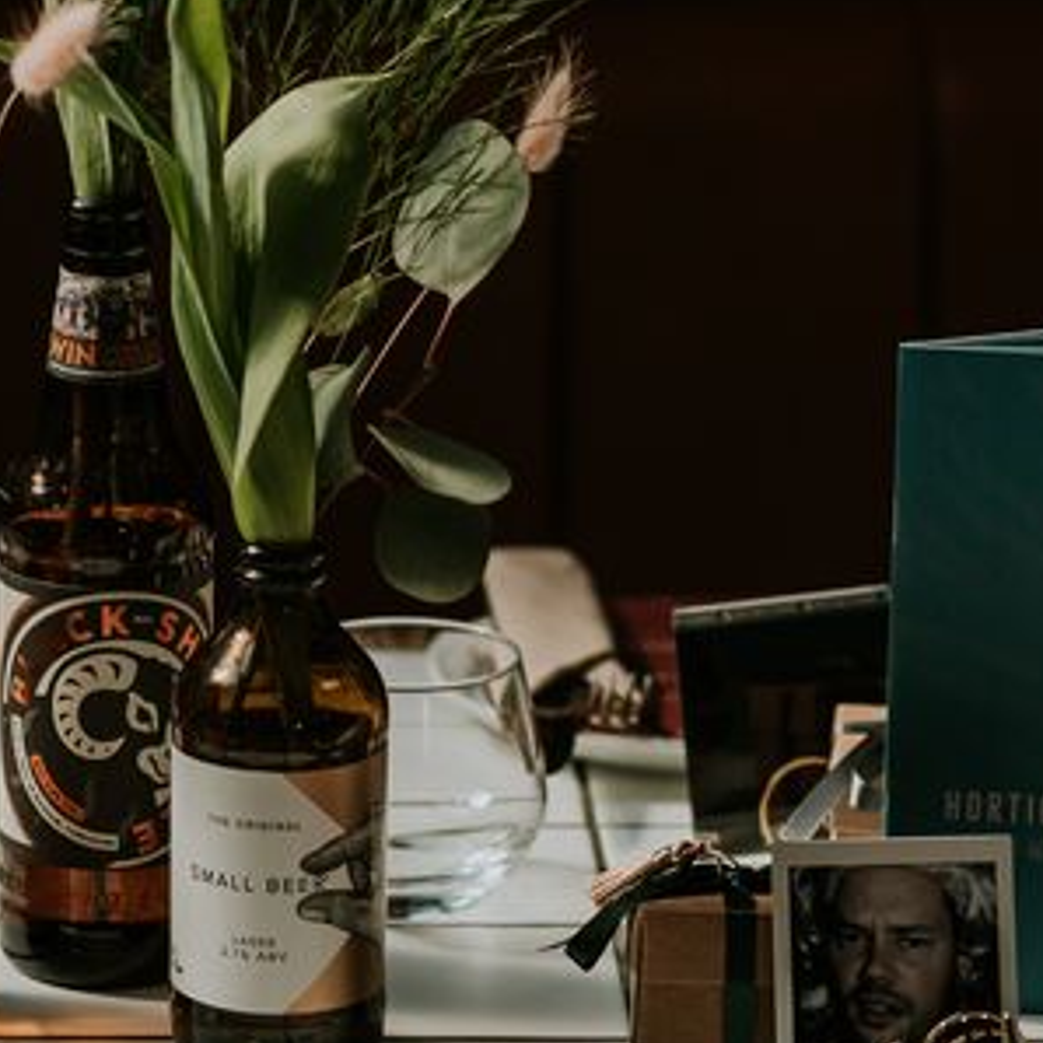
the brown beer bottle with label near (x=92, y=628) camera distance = 1.85 m
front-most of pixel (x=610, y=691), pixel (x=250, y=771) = pixel (x=250, y=771)
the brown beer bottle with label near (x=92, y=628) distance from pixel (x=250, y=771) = 0.11 m
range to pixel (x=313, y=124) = 1.74 m
